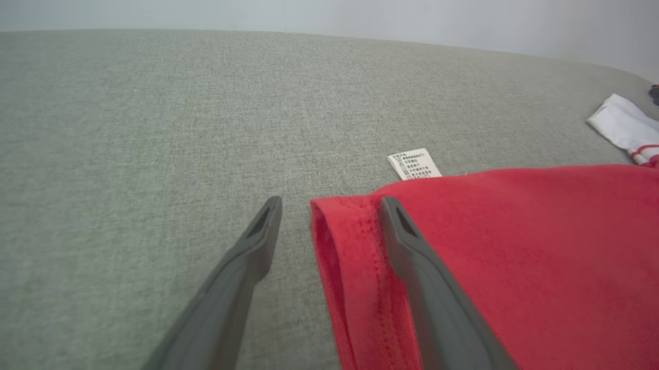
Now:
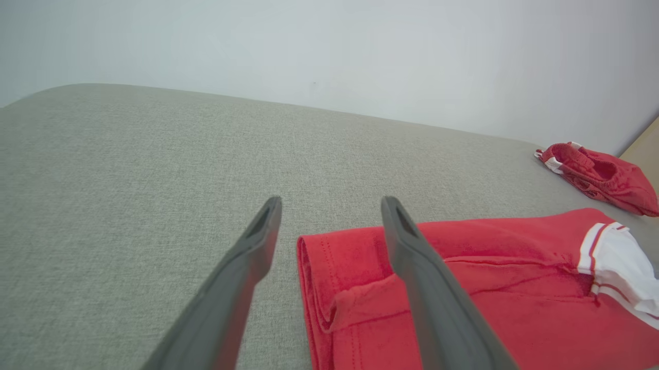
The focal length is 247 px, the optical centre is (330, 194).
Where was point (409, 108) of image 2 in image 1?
[456, 25]
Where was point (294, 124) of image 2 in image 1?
[300, 78]
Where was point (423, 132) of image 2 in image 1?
[509, 70]
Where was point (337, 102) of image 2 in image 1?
[352, 23]
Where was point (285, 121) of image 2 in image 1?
[283, 73]
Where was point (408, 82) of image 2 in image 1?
out of view
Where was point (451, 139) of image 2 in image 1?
[549, 77]
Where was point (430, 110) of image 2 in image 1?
[484, 27]
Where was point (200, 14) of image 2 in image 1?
out of view
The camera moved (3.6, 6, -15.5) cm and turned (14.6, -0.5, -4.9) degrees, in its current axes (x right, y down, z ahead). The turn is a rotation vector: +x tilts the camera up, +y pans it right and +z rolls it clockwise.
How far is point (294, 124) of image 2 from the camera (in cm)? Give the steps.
Same point in image 1: (300, 78)
Lens distortion: small
Without the rotation = (300, 78) rotated by (-14.6, 0.5, 4.9) degrees = (311, 146)
Disparity in y = 146 − 124 = 22 px
Pixels from centre = 146 − 194 = -48 px
Depth = (focal length × move down − pixels from centre × move ahead) ÷ disparity = (247 × 6 − (-48) × (-15.5)) ÷ 22 = (1482 − 744) ÷ 22 = 738 ÷ 22 = 33.5 cm
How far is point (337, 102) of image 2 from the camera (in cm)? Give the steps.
Same point in image 1: (352, 23)
Lens distortion: small
Without the rotation = (352, 23) rotated by (-14.6, 0.5, 4.9) degrees = (362, 106)
Disparity in x = 362 − 337 = 25 px
Pixels from centre = 362 − 330 = 32 px
Depth = (focal length × move right − pixels from centre × move ahead) ÷ disparity = (247 × 3.6 − 32 × (-15.5)) ÷ 25 = (889.2 − (-496)) ÷ 25 = 1385.2 ÷ 25 = 55.4 cm
